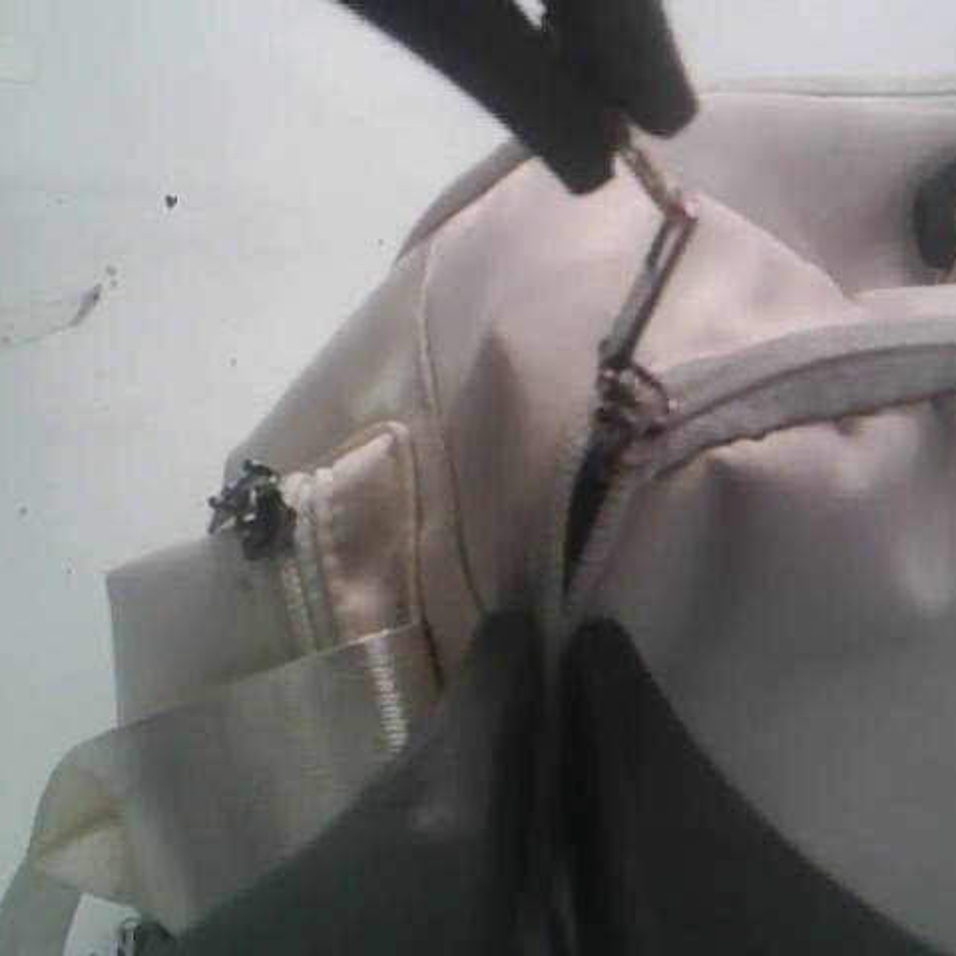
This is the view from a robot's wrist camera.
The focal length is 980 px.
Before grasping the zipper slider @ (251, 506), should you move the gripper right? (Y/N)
N.

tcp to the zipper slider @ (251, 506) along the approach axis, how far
Approx. 4 cm.

